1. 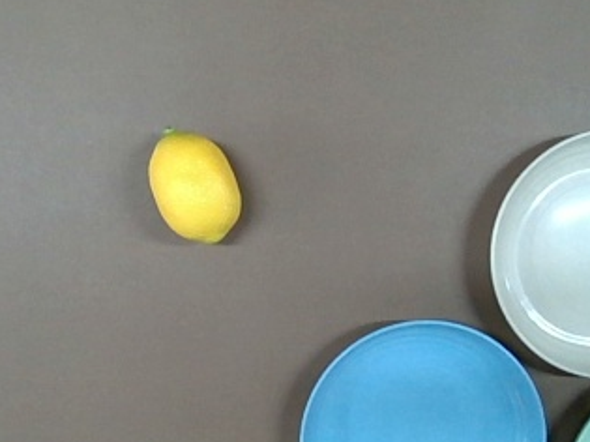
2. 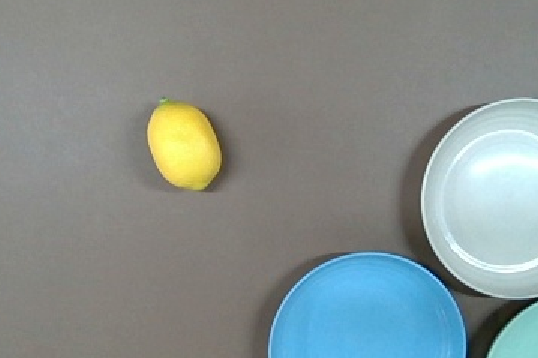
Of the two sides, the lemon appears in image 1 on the left.
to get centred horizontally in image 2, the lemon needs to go right.
